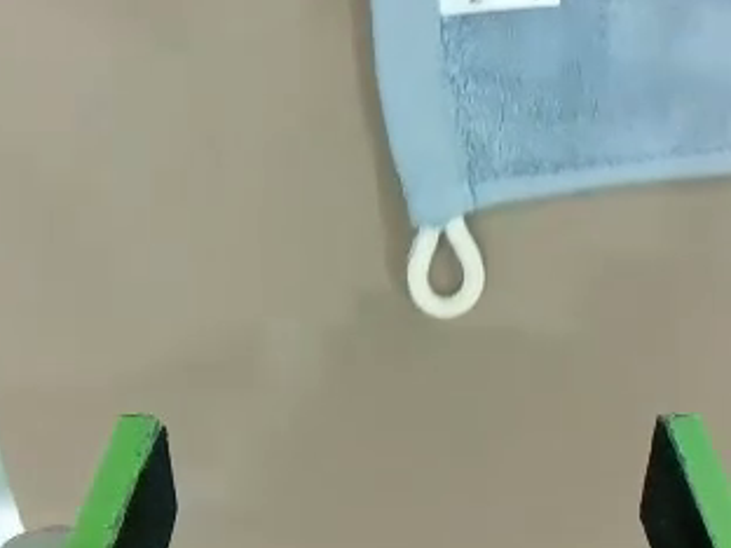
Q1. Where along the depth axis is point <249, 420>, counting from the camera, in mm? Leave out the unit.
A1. 263

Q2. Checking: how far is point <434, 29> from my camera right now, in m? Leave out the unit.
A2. 0.223

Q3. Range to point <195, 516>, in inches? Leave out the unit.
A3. 10.9

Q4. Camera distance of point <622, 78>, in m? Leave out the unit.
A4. 0.229

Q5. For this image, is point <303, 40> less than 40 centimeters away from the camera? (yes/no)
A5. yes

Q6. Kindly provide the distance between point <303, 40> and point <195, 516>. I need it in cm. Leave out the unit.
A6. 15.9

